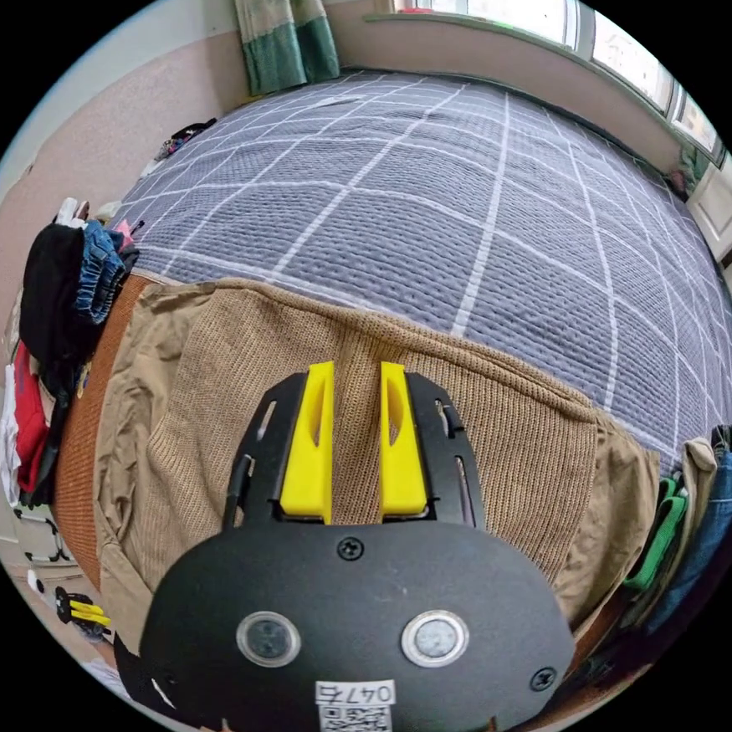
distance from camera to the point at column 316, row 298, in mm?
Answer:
272 mm
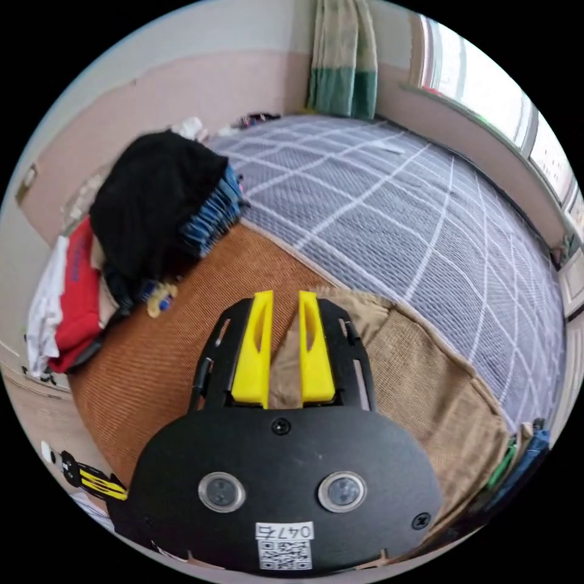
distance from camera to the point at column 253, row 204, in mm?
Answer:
425 mm
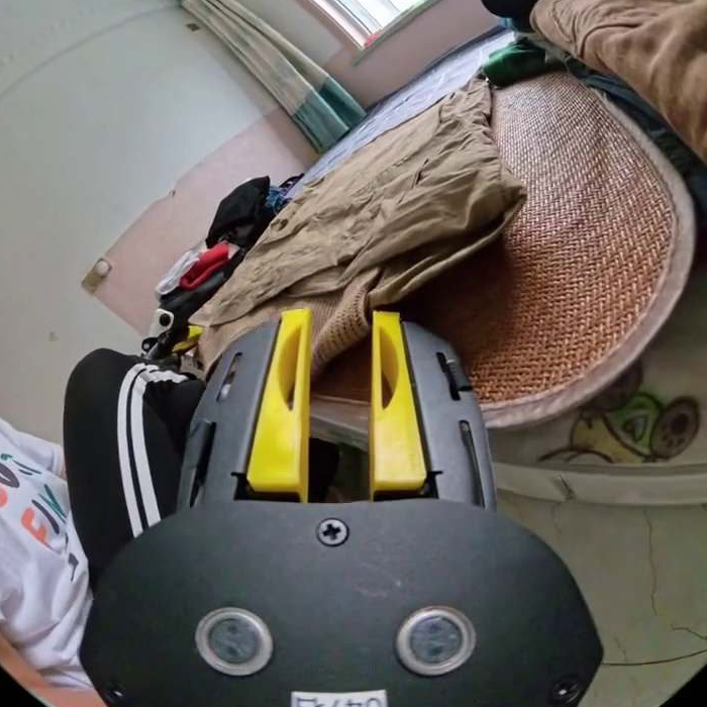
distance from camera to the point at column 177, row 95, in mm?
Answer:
1526 mm
